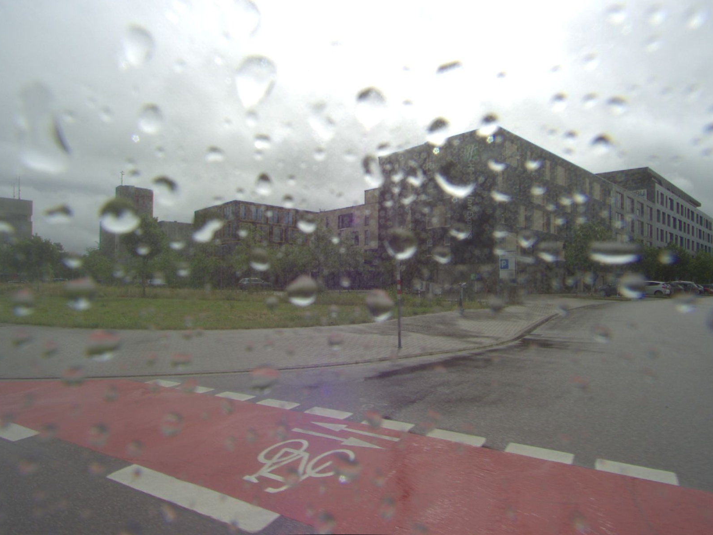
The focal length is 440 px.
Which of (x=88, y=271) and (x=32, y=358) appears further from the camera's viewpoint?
(x=88, y=271)

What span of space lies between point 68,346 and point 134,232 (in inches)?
942

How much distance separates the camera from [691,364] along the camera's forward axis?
26.8 feet

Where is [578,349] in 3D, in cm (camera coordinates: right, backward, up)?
(479, -968, -171)

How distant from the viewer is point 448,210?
5040cm

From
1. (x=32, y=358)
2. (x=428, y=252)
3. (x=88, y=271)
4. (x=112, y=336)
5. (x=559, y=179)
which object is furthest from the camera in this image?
(x=88, y=271)

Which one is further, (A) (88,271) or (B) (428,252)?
(A) (88,271)

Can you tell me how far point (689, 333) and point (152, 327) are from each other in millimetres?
15075

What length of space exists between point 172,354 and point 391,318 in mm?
9230

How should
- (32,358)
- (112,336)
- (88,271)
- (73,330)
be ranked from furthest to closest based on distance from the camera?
(88,271), (73,330), (112,336), (32,358)

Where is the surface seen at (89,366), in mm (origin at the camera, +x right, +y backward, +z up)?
(-4424, -7023, -1570)

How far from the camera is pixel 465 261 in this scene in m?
46.2

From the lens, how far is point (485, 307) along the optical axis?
2195 cm

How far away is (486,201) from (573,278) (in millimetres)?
14078

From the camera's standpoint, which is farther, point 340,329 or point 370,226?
point 370,226

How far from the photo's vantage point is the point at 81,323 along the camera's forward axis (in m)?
11.8

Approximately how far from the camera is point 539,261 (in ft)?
167

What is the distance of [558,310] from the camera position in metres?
21.2

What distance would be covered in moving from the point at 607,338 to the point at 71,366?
12115 mm

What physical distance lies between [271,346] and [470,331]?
642 centimetres

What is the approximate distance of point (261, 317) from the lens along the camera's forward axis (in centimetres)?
1547

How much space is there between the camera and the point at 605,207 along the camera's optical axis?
2620 inches

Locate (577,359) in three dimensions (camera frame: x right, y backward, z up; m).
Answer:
(4.15, -8.40, -1.67)
